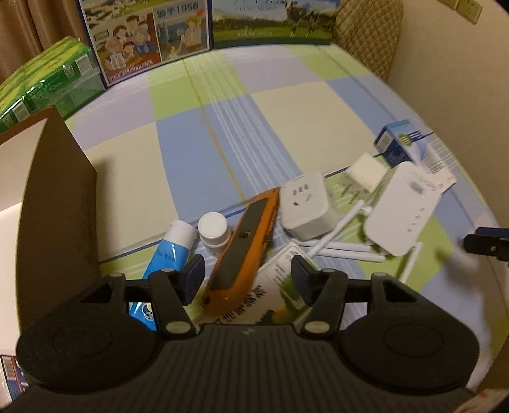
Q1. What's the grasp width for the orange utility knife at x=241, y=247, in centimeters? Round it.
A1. Probably around 3 cm.

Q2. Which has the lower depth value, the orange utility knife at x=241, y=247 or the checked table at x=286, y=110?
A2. the orange utility knife

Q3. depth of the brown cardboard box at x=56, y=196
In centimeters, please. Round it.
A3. 15 cm.

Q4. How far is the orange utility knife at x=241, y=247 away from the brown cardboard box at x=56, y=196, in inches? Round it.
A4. Just about 7 in.

